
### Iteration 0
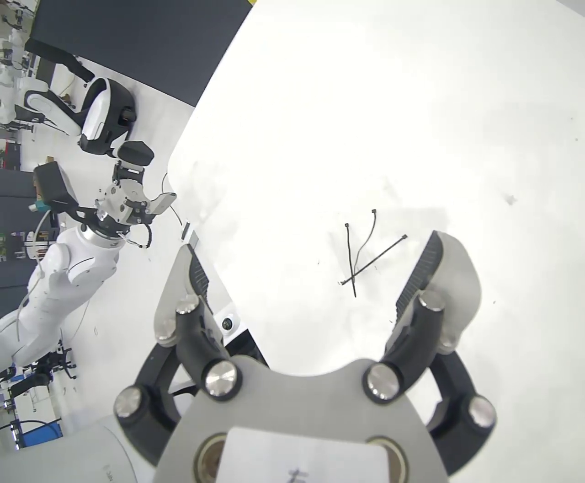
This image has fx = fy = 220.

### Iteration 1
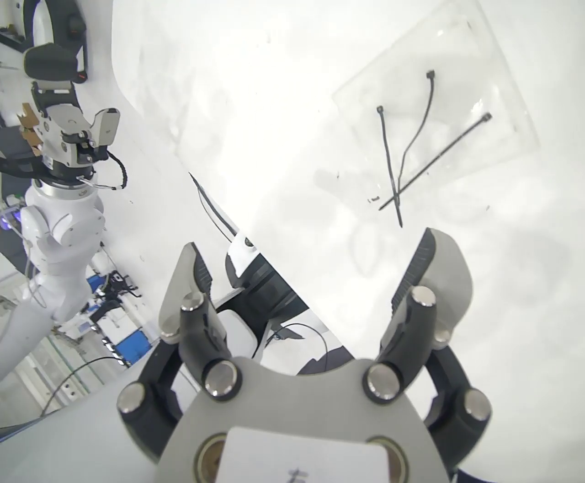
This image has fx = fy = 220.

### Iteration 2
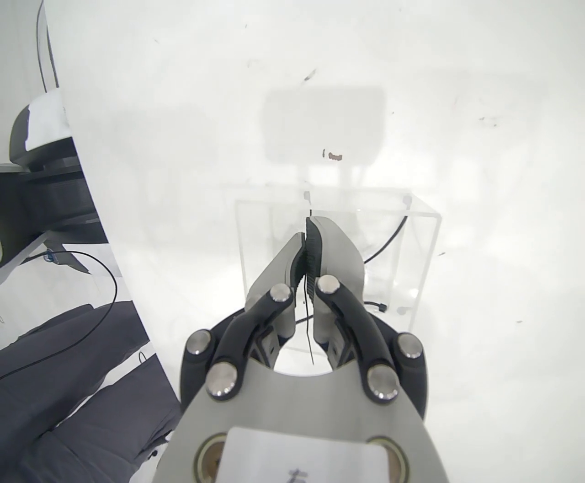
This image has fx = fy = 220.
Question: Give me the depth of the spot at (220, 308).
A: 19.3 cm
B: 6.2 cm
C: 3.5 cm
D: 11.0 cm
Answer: A

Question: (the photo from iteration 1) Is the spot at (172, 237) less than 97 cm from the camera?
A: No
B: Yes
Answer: A

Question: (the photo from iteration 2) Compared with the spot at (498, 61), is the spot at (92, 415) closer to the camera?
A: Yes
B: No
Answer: B

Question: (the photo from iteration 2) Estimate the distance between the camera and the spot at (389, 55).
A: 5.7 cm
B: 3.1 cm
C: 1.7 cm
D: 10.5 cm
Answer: D

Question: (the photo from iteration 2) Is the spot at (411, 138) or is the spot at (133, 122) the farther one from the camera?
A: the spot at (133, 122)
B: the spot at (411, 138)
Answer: A

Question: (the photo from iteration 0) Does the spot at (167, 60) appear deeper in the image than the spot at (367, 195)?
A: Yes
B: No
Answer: A

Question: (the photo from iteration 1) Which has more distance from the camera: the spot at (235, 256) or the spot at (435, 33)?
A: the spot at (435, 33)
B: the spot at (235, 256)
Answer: B

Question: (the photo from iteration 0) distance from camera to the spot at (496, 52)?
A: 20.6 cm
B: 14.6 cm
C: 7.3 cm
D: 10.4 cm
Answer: A

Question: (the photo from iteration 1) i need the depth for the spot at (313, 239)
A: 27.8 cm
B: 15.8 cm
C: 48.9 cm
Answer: A

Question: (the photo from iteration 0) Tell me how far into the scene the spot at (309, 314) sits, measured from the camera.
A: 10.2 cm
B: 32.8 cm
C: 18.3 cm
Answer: B

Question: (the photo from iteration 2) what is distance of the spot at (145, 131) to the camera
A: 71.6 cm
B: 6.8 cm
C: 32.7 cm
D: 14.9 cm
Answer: D

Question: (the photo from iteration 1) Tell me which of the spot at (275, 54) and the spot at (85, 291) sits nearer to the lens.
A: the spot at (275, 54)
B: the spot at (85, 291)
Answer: A

